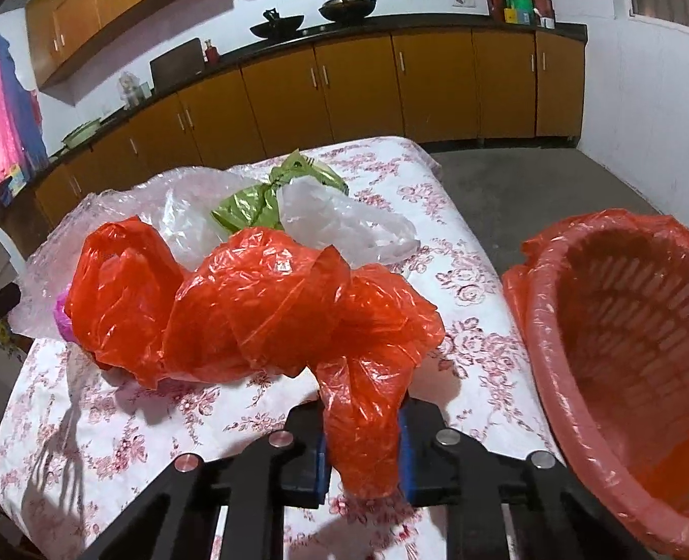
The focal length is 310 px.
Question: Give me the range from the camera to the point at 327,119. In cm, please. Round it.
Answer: 147 cm

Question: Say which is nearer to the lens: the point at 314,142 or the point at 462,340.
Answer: the point at 462,340

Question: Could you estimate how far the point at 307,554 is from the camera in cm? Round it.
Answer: 8 cm

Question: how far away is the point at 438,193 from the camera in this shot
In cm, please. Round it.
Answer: 26 cm

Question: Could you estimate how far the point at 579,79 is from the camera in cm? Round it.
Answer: 115 cm

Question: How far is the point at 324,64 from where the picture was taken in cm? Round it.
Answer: 127 cm

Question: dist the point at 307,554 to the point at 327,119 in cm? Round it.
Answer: 167 cm

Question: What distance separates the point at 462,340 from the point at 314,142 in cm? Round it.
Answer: 162 cm

